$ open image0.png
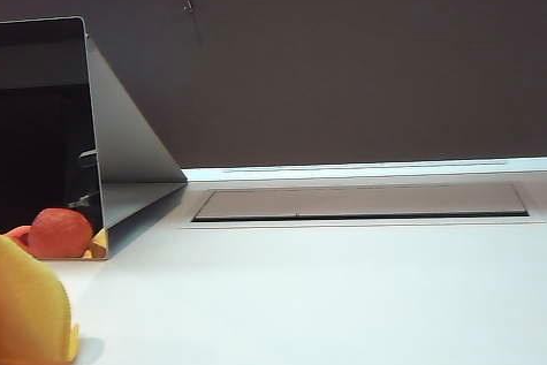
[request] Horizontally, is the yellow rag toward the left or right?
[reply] left
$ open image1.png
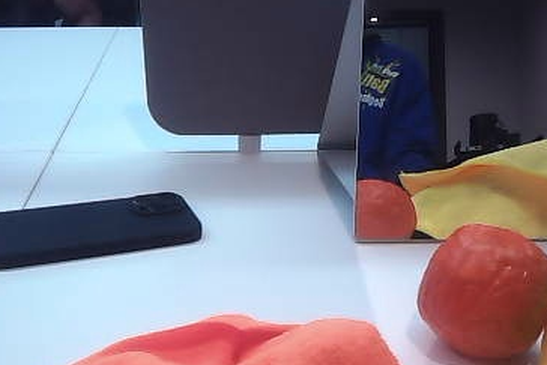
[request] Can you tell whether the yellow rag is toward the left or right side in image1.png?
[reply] right
